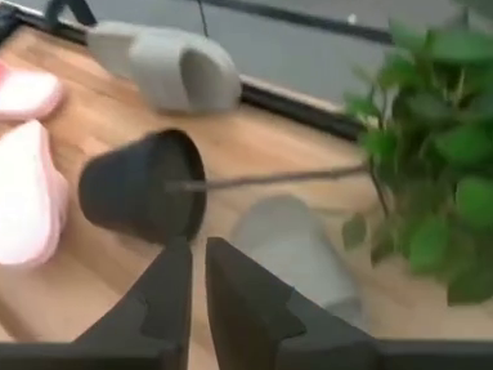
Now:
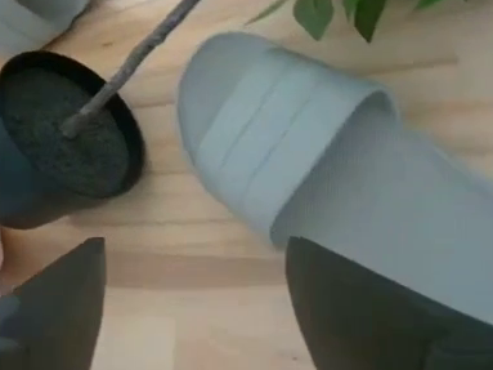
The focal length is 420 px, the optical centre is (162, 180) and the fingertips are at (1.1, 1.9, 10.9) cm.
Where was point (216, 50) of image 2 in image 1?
[286, 205]
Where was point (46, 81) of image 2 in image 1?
[175, 150]
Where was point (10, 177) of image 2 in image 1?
[123, 195]
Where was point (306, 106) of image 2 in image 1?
[318, 279]
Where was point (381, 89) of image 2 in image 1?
[361, 298]
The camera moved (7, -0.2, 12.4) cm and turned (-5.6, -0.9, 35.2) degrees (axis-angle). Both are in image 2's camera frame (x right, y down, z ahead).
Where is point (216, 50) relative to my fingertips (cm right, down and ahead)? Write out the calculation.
Match in image 1: (286, 205)
Lens distortion: small
With the camera's turn undone = (286, 205) rotated by (5.6, 0.9, -35.2) degrees = (273, 87)
Disparity in x = 273 - 216 = 57 px
Pixels from centre = 273 - 162 = 111 px
Depth = (focal length * move right - pixels from centre * move ahead) / disparity = (420 * 7 - 111 * 12.4) / 57 = (2940 - 1376.4) / 57 = 1563.6 / 57 = 27.4 cm
Right of the camera = (x - centre x) * depth / focal length = (216 - 162) * 27.4 / 420 = 3.5 cm
Down from the camera = (y - centre y) * depth / focal length = (50 - 180) * 27.4 / 420 = -8.5 cm
Offset = (right, down, depth) - fingertips = (3.5, -8.5, 27.4) - (1.1, 1.9, 10.9) = (2.4, -10.4, 16.5) cm
Would the fingertips close on that exact spot? no
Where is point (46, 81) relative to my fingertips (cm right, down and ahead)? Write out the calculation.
Match in image 1: (175, 150)
Lens distortion: small
With the camera's turn undone = (175, 150) rotated by (5.6, 0.9, -35.2) degrees = (149, 107)
Disparity in x = 149 - 46 = 103 px
Pixels from centre = 149 - 162 = -13 px
Depth = (focal length * move right - pixels from centre * move ahead) / disparity = (420 * 7 - (-13) * 12.4) / 103 = (2940 - (-161.2)) / 103 = 3101.2 / 103 = 30.1 cm
Right of the camera = (x - centre x) * depth / focal length = (46 - 162) * 30.1 / 420 = -8.3 cm
Down from the camera = (y - centre y) * depth / focal length = (81 - 180) * 30.1 / 420 = -7.1 cm
Offset = (right, down, depth) - fingertips = (-8.3, -7.1, 30.1) - (1.1, 1.9, 10.9) = (-9.4, -9.0, 19.2) cm
Would the fingertips close on that exact spot? no
